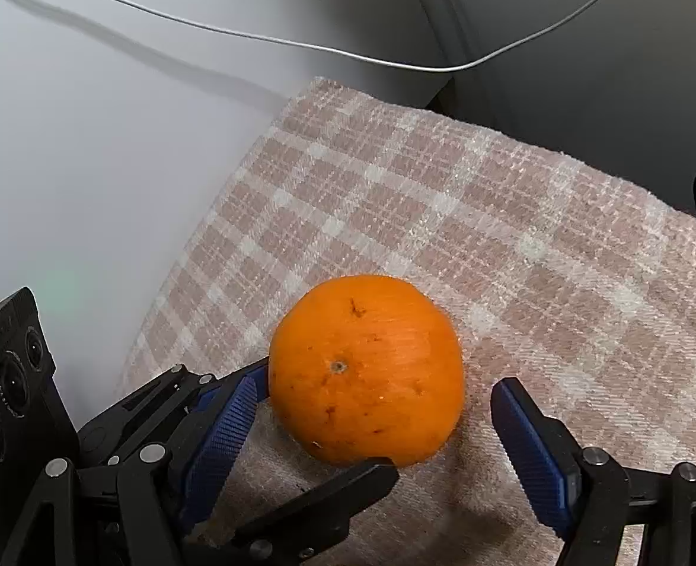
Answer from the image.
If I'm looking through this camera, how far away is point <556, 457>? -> approx. 6.7 cm
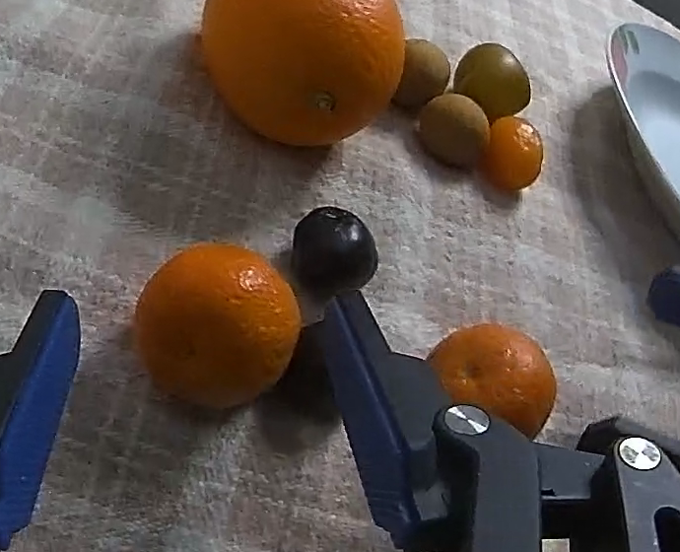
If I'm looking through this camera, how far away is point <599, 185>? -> approx. 25.7 cm
